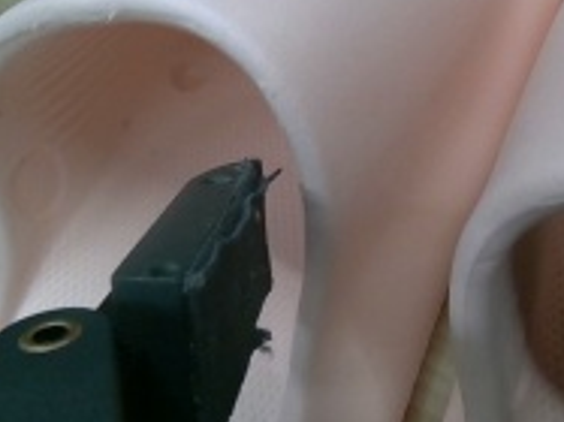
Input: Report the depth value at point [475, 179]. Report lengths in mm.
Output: approx. 125 mm
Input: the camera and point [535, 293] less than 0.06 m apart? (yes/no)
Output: no
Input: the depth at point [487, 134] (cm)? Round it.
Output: approx. 13 cm
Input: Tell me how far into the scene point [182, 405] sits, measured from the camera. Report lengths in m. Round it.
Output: approx. 0.08 m
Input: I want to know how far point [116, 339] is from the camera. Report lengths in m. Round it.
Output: approx. 0.07 m
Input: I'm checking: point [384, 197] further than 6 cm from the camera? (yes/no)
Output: yes
